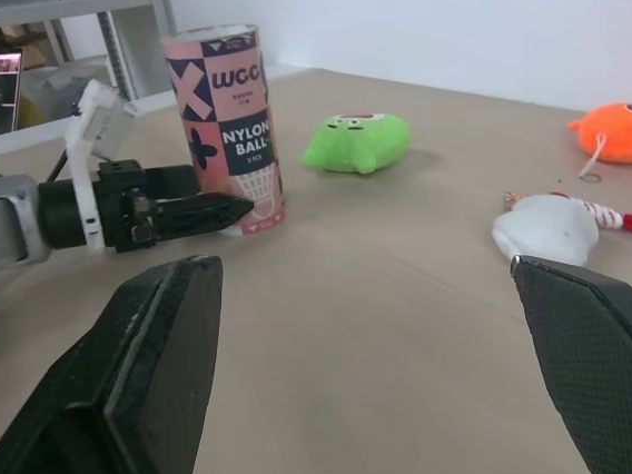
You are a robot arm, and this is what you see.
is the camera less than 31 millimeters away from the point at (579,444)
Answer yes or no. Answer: No.
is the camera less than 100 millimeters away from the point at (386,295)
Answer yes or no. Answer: No.
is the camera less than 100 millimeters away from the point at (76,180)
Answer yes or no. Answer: No.
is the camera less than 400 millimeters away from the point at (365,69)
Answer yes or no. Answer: No.
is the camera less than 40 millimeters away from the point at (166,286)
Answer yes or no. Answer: No.
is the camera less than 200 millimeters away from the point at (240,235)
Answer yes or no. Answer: No.
